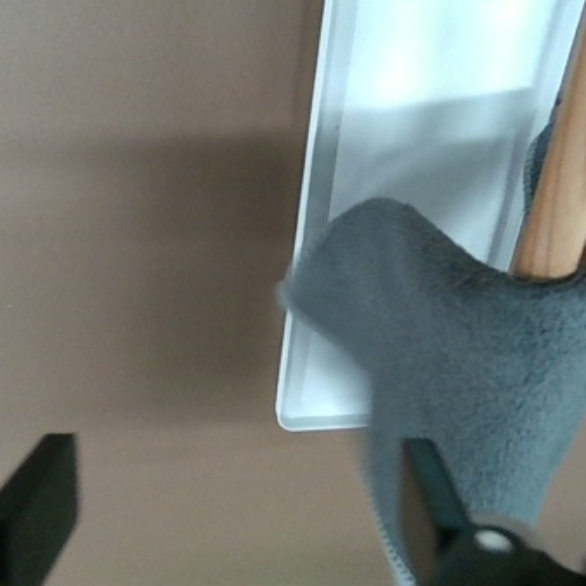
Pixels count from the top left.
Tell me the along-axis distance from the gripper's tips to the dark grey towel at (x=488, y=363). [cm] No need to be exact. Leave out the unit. 3
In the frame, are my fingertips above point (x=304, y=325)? no
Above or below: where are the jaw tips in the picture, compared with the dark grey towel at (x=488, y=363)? below
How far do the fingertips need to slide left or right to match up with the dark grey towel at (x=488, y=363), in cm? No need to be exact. right by 7
